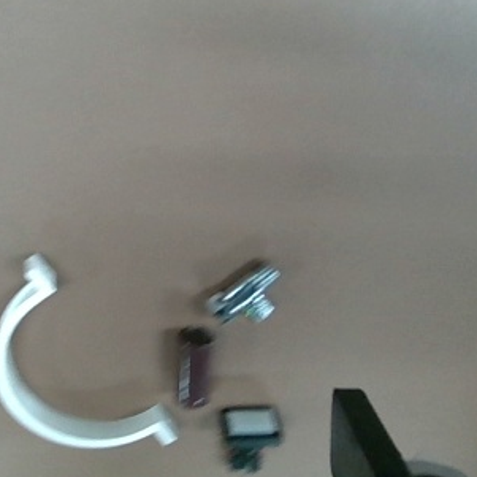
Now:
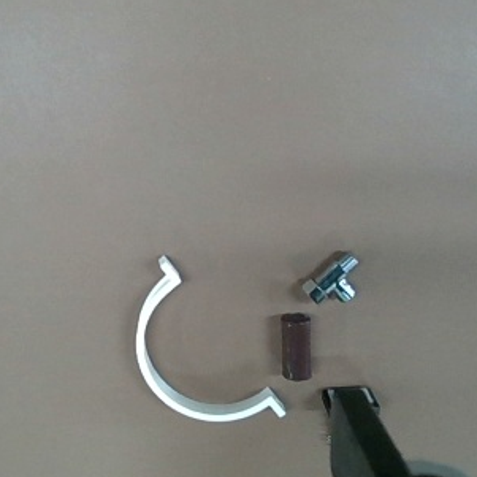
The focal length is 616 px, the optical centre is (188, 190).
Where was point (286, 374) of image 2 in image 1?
[179, 393]
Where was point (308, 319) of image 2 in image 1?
[212, 338]
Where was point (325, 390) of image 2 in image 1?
[226, 409]
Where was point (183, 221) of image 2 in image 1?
[61, 212]
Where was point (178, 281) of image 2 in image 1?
[54, 286]
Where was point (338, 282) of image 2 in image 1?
[253, 298]
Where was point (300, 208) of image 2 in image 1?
[213, 205]
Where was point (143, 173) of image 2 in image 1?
[9, 149]
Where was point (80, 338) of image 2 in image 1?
out of view
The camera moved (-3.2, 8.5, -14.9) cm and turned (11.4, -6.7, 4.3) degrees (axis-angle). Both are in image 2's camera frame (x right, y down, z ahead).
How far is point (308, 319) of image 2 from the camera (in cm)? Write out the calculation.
In image 1: (212, 338)
Lens distortion: small
With the camera's turn undone = (212, 338) rotated by (-11.4, 6.7, -4.3) degrees = (306, 474)
Shift in y = 474 - 319 = 155 px
Pixels from centre = 474 - 190 = 284 px
Depth = (focal length × move down - pixels from centre × move ahead) / shift = (616 × 8.5 - 284 × (-14.9)) / 155 = (5236 - (-4231.6)) / 155 = 9467.6 / 155 = 61.1 cm
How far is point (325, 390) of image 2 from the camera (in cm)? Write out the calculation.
In image 1: (226, 409)
Lens distortion: small
With the camera's turn undone = (226, 409) rotated by (-11.4, 6.7, -4.3) degrees = (330, 558)
Shift in y = 558 - 390 = 168 px
Pixels from centre = 558 - 190 = 368 px
Depth = (focal length × move down - pixels from centre × move ahead) / shift = (616 × 8.5 - 368 × (-14.9)) / 168 = (5236 - (-5483.2)) / 168 = 10719.2 / 168 = 63.8 cm
